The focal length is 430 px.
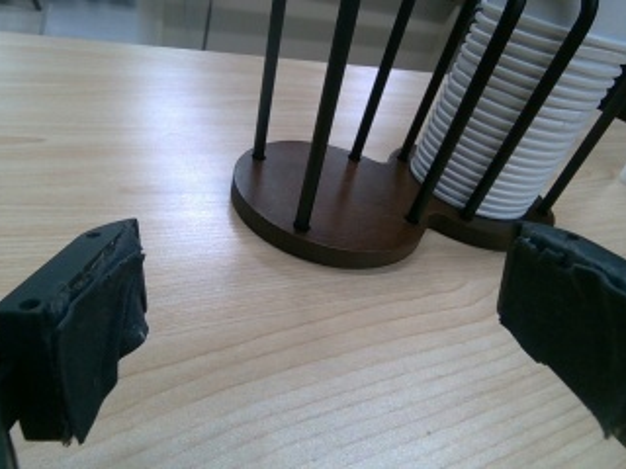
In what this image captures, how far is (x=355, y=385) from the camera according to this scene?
5.93 inches

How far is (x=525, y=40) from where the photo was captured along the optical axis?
0.202m

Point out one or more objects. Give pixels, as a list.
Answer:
- dark two-ring wire holder (335,210)

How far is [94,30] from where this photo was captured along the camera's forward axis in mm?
2405

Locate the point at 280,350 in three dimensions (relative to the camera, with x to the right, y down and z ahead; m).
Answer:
(-0.012, 0.042, 0.154)

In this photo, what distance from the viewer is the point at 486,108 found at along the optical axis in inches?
8.72

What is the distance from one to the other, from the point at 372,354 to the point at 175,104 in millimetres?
230

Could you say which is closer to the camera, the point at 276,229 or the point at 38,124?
the point at 276,229

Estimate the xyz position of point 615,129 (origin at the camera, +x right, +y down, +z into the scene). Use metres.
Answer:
(0.376, -0.131, 0.558)

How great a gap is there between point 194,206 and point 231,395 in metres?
0.105

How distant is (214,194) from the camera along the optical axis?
223 mm

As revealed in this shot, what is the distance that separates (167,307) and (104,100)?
19.1 centimetres

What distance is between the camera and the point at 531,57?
0.202 m

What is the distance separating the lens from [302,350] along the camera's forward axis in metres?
0.157

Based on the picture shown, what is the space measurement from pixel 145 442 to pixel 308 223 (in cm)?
11.2

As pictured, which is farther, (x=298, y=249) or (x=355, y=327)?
(x=298, y=249)

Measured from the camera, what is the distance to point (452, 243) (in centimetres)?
24.2
